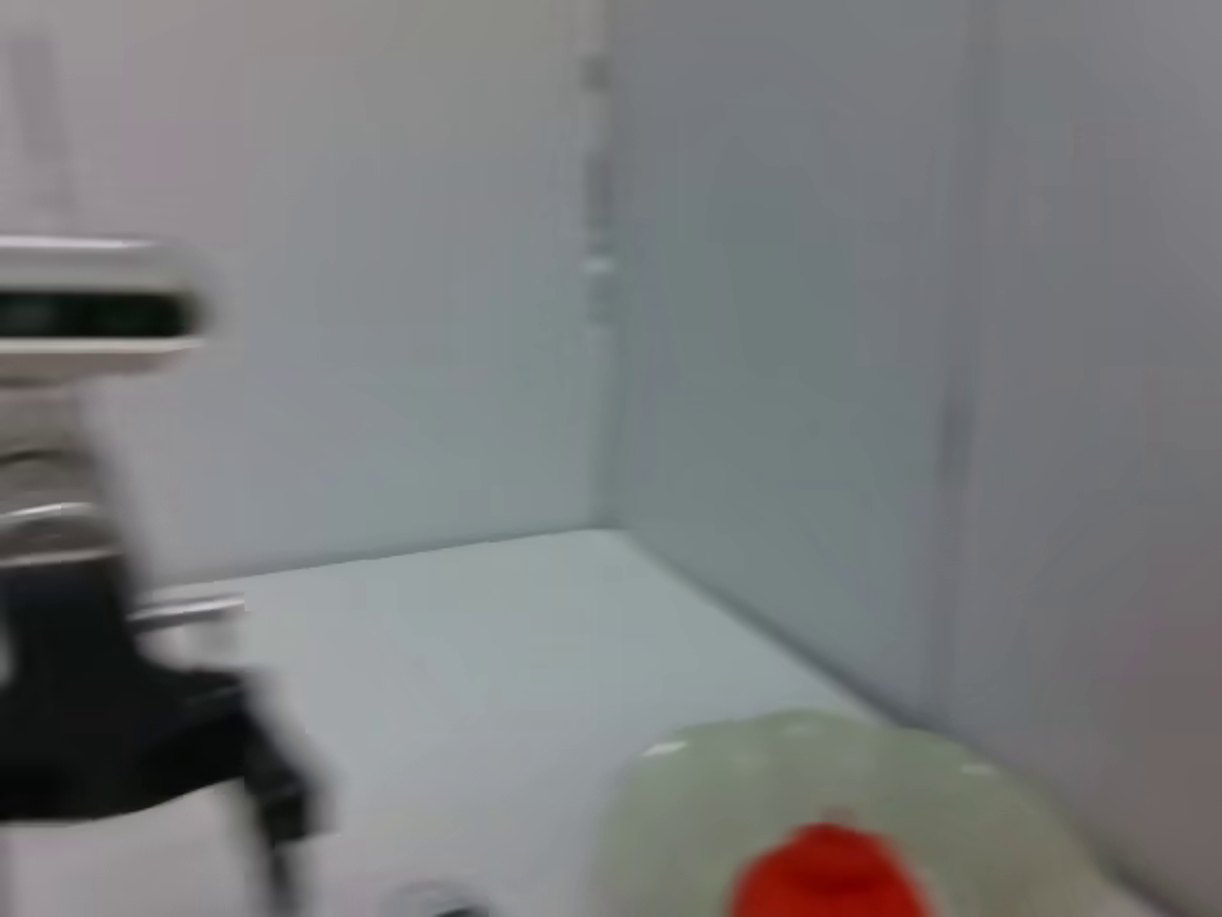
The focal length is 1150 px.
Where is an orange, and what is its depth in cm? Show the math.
Pixel: (831, 877)
Edges: (745, 870), (905, 870)
Span in pixels = 905 − 745 = 160 px
Actual span ≈ 6.7 cm
Depth = focal length × actual span / span in pixels = 1150 × 6.7 / 160 = 48.2 cm
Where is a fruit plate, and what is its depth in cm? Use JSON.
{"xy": [991, 822], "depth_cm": 56.0}
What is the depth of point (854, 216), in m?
0.688
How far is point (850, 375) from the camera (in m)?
0.716
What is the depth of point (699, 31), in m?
0.784
